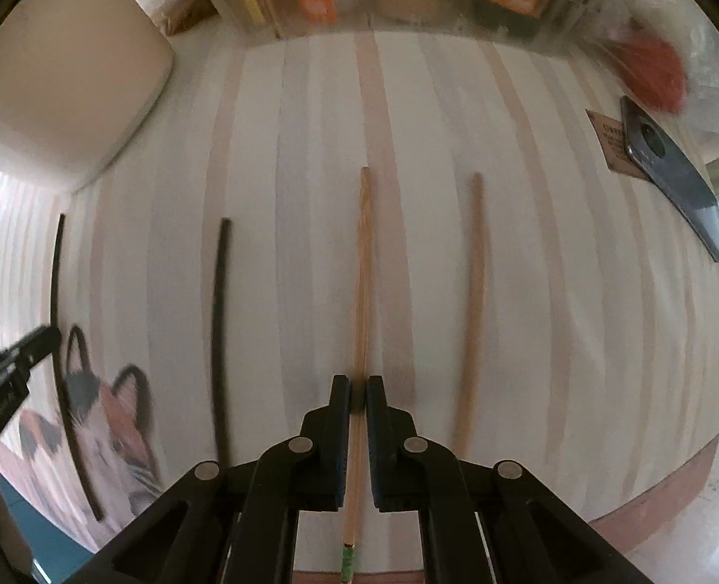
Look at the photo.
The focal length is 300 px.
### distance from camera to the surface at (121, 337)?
5.3 inches

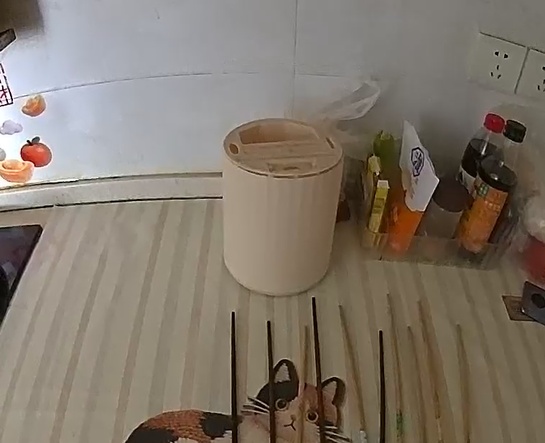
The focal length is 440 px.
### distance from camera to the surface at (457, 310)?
24.3 inches

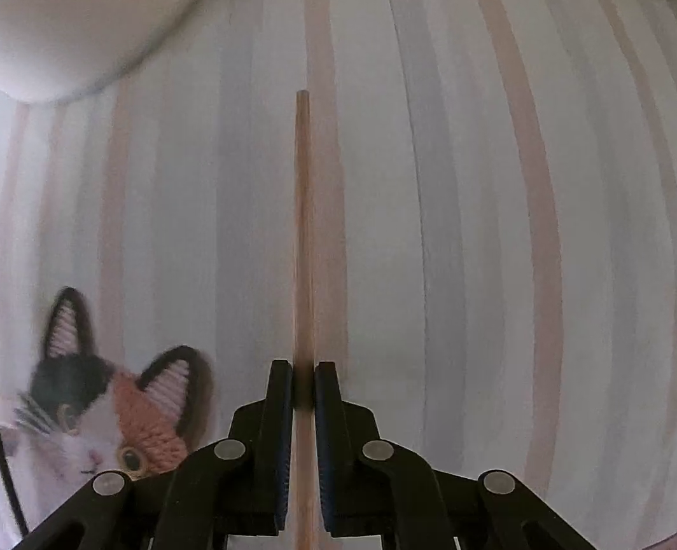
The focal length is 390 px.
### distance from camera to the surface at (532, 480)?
5.3 inches

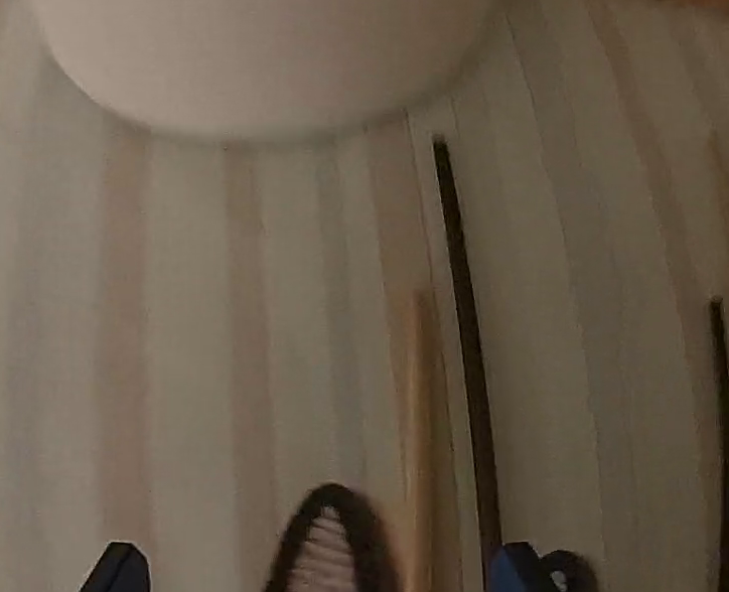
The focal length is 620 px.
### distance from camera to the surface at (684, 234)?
7.6 inches

